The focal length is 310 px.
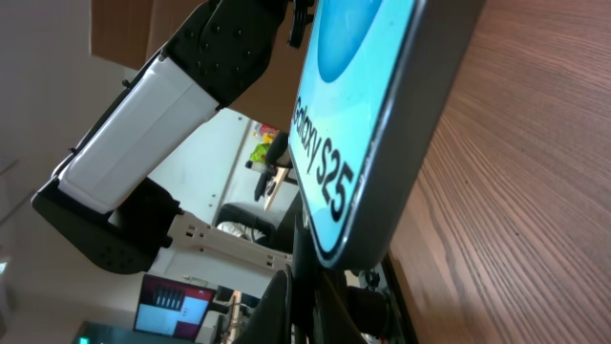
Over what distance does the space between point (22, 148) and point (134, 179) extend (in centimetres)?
334.5

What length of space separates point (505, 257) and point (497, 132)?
16.3cm

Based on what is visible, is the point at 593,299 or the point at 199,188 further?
the point at 199,188

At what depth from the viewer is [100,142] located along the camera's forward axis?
25.7 cm

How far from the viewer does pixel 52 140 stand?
2.673 m

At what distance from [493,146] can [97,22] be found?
3.119ft

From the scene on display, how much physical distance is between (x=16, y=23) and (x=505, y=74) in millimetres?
3206

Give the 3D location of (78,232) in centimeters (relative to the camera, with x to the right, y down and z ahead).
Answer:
(-21.2, 5.8, 29.1)

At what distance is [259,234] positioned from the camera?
2.957 meters

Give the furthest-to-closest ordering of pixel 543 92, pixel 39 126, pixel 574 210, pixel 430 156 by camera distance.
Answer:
1. pixel 39 126
2. pixel 430 156
3. pixel 543 92
4. pixel 574 210

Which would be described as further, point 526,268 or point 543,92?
point 543,92

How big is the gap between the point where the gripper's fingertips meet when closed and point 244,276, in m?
0.299

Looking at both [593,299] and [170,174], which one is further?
[170,174]

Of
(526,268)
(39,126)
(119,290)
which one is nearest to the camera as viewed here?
(526,268)

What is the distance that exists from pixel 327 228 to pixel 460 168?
460 millimetres

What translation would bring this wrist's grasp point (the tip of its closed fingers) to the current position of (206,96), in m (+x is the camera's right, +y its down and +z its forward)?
(-0.071, -0.090, 0.135)

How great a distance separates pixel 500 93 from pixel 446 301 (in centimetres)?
28.9

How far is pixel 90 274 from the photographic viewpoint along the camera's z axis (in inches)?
124.69

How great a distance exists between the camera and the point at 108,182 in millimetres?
277

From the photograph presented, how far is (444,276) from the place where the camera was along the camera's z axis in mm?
415

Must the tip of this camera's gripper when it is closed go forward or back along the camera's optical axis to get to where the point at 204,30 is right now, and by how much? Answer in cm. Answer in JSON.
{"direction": "forward", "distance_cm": 10.6}

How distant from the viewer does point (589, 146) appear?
29.6 cm

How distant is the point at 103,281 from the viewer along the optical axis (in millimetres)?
3207

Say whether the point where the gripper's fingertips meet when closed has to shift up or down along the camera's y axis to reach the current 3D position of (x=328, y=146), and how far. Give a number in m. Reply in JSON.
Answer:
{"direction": "up", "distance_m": 0.039}

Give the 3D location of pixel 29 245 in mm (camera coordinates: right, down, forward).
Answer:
(-2677, 723, 3001)

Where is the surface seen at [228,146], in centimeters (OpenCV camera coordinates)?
(-67.0, -22.2, 281.0)

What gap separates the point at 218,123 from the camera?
2.727 m
